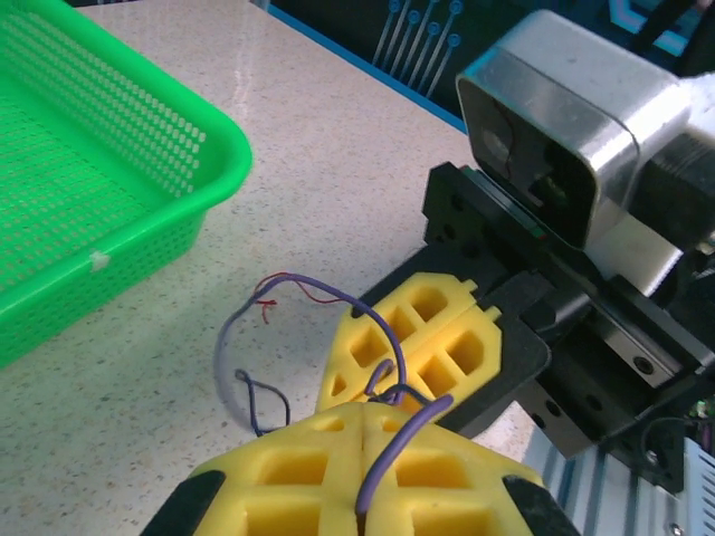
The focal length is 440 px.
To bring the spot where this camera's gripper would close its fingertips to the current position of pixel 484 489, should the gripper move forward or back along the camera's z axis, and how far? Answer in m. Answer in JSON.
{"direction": "back", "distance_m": 0.033}

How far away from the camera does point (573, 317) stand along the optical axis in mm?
125

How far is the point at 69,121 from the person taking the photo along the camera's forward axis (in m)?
0.390

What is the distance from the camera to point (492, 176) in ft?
0.448

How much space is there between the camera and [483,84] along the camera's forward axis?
98 millimetres

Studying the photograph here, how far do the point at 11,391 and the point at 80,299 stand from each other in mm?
66

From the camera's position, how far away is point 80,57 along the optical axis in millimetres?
356

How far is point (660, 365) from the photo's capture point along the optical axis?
11.9 centimetres

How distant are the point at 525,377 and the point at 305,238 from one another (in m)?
0.312

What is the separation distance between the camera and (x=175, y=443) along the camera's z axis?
26.3 cm

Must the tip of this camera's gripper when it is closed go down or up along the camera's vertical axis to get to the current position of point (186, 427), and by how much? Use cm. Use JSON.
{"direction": "down", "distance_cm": 6.6}

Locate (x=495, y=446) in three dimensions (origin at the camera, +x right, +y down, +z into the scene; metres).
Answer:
(0.105, 0.136, 0.328)

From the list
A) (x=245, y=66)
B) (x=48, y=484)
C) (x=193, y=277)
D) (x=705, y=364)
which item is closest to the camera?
(x=705, y=364)

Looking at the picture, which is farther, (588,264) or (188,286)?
(188,286)

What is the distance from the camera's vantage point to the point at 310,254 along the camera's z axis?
0.398 meters

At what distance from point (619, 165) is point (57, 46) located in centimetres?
44.6

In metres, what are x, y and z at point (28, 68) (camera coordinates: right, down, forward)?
(-0.298, -0.180, 0.391)

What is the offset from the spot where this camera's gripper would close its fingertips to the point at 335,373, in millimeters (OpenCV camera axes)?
(-8, -1, 41)

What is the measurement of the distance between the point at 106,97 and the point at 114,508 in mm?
312

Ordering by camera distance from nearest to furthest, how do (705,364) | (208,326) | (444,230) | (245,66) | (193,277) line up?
(705,364)
(444,230)
(208,326)
(193,277)
(245,66)

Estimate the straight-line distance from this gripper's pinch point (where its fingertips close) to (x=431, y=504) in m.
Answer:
0.037

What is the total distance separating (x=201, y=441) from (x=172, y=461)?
19 mm

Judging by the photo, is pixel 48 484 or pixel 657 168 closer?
pixel 657 168

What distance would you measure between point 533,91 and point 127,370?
28.7cm

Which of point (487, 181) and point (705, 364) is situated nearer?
point (705, 364)

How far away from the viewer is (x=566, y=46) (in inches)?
3.50

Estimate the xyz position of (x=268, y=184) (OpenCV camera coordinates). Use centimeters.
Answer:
(-9.0, -8.4, 44.2)
